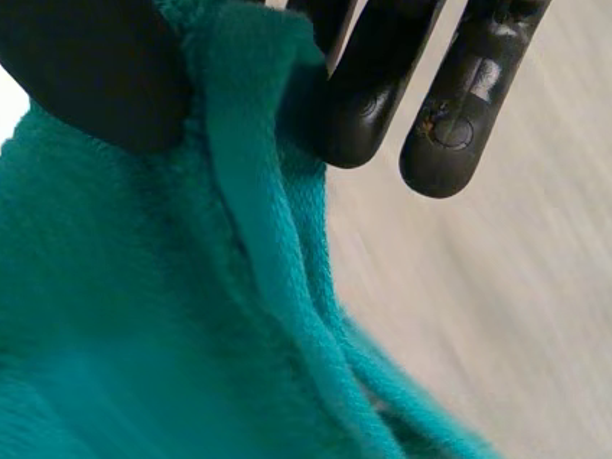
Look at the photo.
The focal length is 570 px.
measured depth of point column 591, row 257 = 21 in
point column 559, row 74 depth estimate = 21 in
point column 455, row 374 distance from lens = 23 in
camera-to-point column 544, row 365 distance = 22 in
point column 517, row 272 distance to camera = 22 in
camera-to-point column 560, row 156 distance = 21 in
